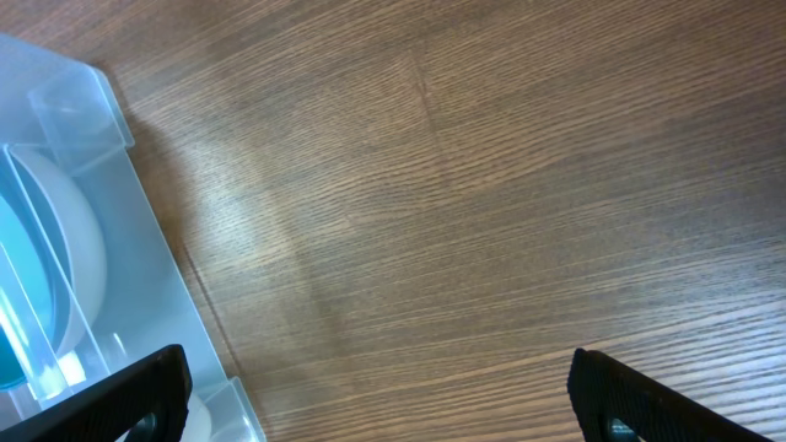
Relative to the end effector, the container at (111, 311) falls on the left.
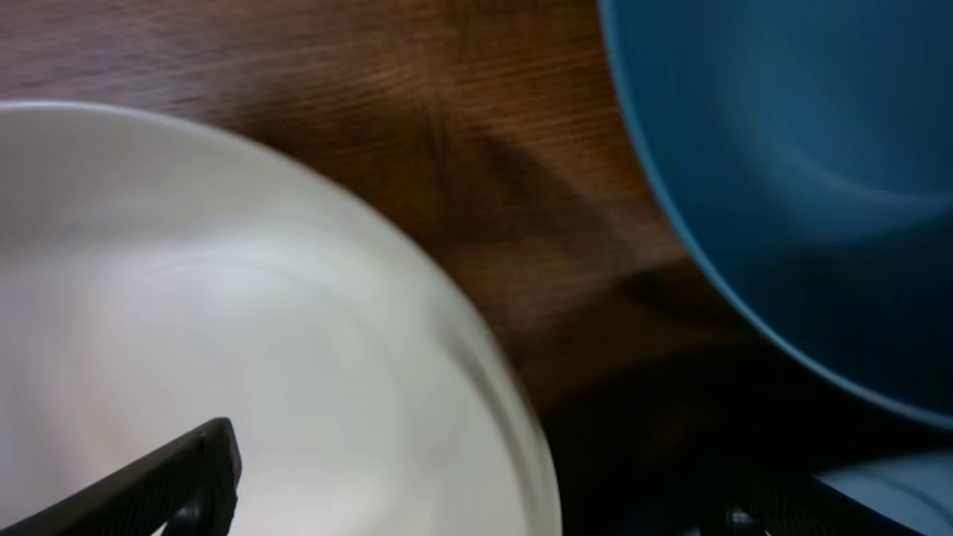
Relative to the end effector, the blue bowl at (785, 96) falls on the right.
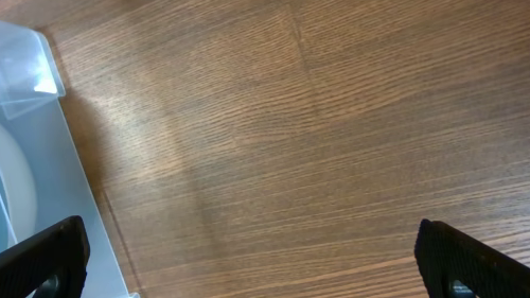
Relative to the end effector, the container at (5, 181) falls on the left.
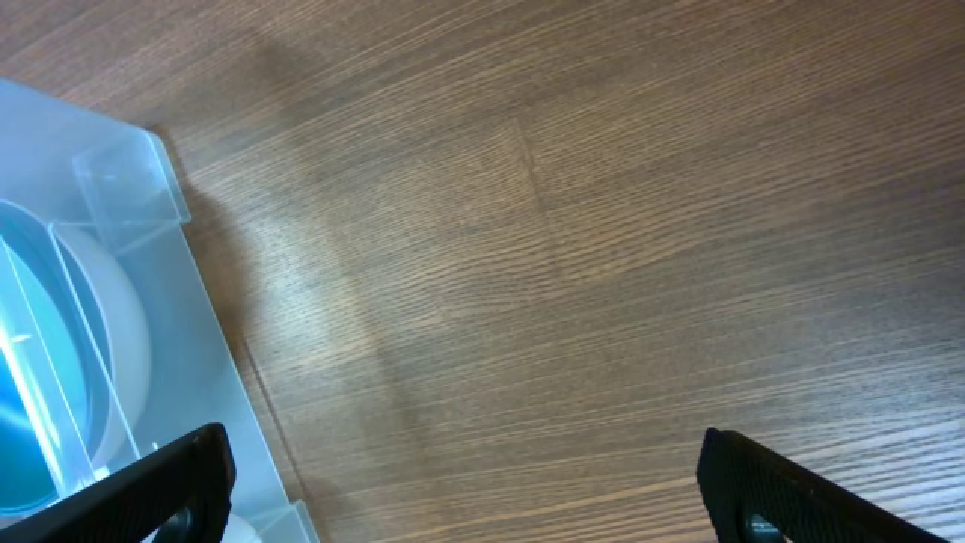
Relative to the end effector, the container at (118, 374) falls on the left.
